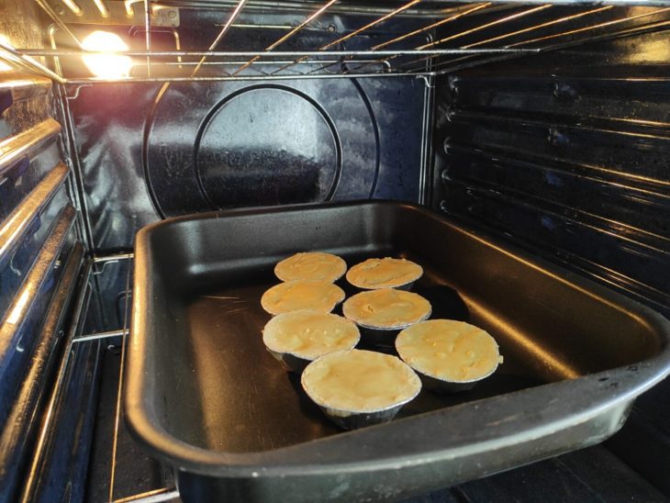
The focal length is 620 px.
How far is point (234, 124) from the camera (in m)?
0.627
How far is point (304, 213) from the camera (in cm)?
62.6
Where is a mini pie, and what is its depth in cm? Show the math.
Location: (360, 381)
Endpoints: (300, 380), (420, 383)
Apparent size = √((420 − 300)² + (383 − 380)²) = 120 px
Physical size ≈ 8.2 cm
Distance = focal length × physical size ÷ apparent size = 620 × 8.2 ÷ 120 = 42.4 cm
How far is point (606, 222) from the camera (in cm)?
49.2
